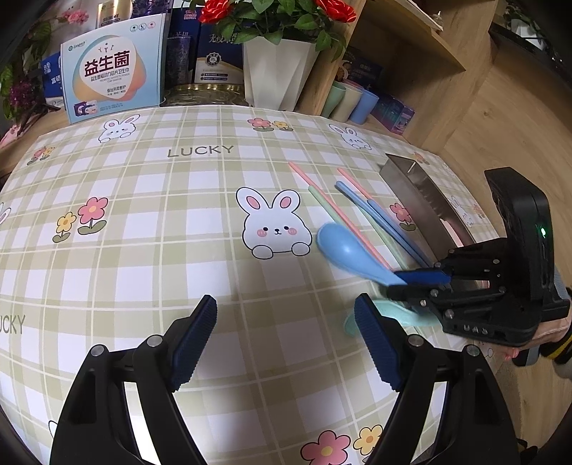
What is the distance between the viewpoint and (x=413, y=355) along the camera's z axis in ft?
0.204

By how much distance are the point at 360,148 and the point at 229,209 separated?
31.4 cm

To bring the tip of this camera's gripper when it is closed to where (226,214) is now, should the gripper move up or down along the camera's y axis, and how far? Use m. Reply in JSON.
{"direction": "up", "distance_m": 0.058}

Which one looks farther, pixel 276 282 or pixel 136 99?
pixel 136 99

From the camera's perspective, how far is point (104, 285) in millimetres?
137

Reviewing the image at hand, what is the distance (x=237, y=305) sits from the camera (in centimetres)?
16.5

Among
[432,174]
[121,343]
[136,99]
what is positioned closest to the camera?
[121,343]

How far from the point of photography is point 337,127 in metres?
0.434

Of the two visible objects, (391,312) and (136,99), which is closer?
(391,312)

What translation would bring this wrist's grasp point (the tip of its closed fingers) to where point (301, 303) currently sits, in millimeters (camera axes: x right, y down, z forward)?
(14, 20, 49)

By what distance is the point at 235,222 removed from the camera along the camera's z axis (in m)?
0.212

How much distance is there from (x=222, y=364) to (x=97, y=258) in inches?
5.74

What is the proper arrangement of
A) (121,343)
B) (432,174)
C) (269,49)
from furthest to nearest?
(432,174) → (269,49) → (121,343)

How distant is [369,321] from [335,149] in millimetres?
338

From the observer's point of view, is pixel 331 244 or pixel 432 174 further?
pixel 432 174

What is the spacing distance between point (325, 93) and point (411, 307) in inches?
17.29

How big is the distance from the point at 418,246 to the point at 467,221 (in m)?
0.272

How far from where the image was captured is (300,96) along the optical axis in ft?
1.535

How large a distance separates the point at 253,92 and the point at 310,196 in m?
0.319

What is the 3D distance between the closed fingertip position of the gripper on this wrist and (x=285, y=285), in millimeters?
56

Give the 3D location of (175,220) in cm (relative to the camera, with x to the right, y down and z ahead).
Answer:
(-10.6, -1.7, 19.5)

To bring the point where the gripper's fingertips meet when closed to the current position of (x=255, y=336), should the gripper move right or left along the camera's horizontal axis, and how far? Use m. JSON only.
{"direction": "left", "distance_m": 0.022}

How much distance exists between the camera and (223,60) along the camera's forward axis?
0.471 m

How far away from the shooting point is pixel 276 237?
0.214m

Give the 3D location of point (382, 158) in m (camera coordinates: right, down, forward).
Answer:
(0.201, -0.163, 0.402)

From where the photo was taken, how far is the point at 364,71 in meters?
0.586

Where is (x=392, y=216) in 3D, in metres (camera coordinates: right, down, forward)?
(0.155, -0.031, 0.290)
